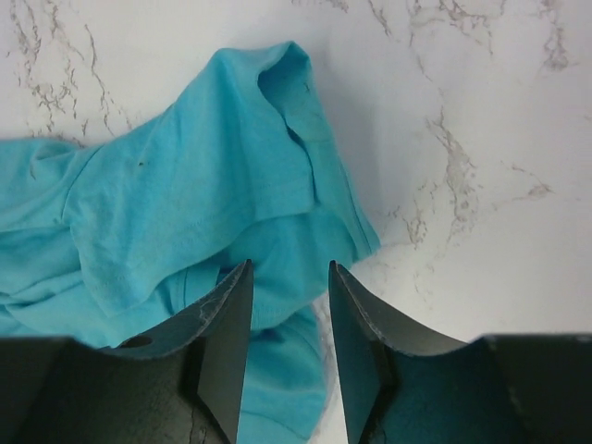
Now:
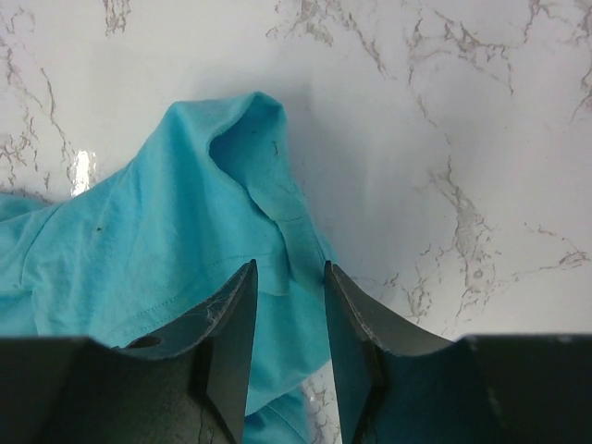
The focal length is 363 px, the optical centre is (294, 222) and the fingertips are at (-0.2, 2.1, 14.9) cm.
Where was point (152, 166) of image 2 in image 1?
[193, 106]
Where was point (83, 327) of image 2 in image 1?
[124, 253]
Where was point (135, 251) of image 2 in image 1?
[176, 181]
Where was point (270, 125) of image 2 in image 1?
[299, 72]
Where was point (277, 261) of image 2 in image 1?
[306, 183]
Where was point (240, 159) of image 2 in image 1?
[277, 95]
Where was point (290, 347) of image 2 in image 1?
[313, 262]
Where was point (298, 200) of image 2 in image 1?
[327, 125]
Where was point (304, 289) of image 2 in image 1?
[326, 209]
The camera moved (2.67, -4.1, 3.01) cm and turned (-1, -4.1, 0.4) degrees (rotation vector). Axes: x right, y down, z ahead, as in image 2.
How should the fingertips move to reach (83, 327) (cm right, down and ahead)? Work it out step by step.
In image 1: (124, 253)
Lens distortion: small
With the camera's turn undone = (124, 253) rotated by (1, 4.1, -0.4) degrees = (155, 247)
Disparity in y = 247 - 327 = -80 px
Pixels from centre = 247 - 222 = 25 px
Depth = (focal length * move down - pixels from centre * move ahead) / disparity = (363 * (-4.1) - 25 * 3.01) / (-80) = (-1488.3 - 75.25) / (-80) = -1563.55 / (-80) = 19.5 cm
Right of the camera ~ -11.4 cm
Down from the camera ~ 5.8 cm
From the fingertips = (right, down, depth) - fingertips = (-11.4, 5.8, 19.5) - (-0.2, 2.1, 14.9) = (-11.2, 3.7, 4.6) cm
Would closing now pinch that exact spot? no
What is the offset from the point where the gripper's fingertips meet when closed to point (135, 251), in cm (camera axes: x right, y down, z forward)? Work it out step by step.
In image 1: (176, 181)
Lens distortion: small
With the camera's turn undone = (176, 181) rotated by (1, 4.1, -0.4) degrees = (204, 176)
Disparity in y = 176 - 251 = -75 px
Pixels from centre = 176 - 222 = -46 px
Depth = (focal length * move down - pixels from centre * move ahead) / disparity = (363 * (-4.1) - (-46) * 3.01) / (-75) = (-1488.3 - (-138.46)) / (-75) = -1349.84 / (-75) = 18.0 cm
Right of the camera = (x - centre x) * depth / focal length = (135 - 294) * 18.0 / 363 = -7.9 cm
Down from the camera = (y - centre y) * depth / focal length = (251 - 222) * 18.0 / 363 = 1.4 cm
From the fingertips = (right, down, depth) - fingertips = (-7.9, 1.4, 18.0) - (-0.2, 2.1, 14.9) = (-7.7, -0.7, 3.1) cm
Would closing now pinch that exact spot? no
